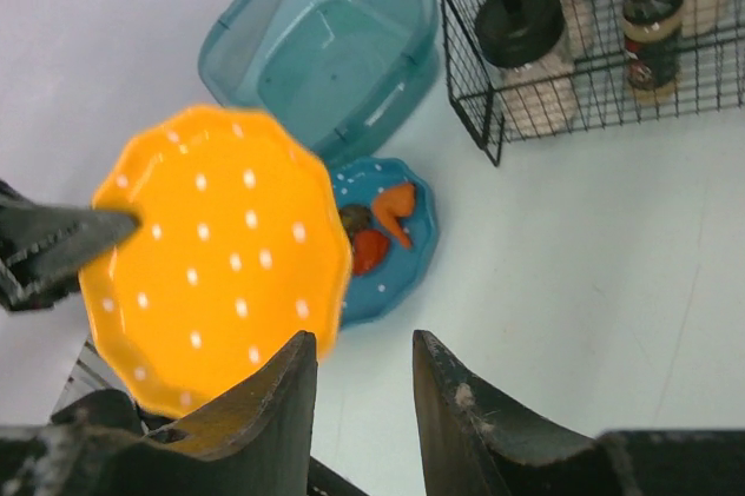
the depth move for the blue dotted plate near (381, 289) to reach the orange dotted plate near (228, 273), relative to the camera, is closer
Horizontally, the orange dotted plate near (228, 273) falls on this side of the gripper in the photo: left
To avoid the blue dotted plate near (381, 289), the gripper should sidestep left.
